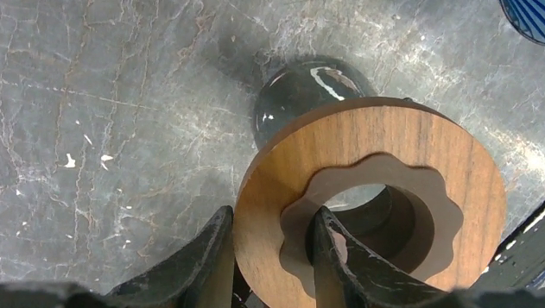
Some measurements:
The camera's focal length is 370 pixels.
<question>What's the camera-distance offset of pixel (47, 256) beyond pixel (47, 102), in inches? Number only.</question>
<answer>1.8</answer>
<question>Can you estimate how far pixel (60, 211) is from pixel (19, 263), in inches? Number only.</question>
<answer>2.4</answer>
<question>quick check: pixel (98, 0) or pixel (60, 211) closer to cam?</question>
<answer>pixel (98, 0)</answer>
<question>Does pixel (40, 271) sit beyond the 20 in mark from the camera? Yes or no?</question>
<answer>No.</answer>
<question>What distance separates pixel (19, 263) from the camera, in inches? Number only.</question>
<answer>11.5</answer>
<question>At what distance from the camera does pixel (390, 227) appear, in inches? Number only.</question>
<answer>6.2</answer>
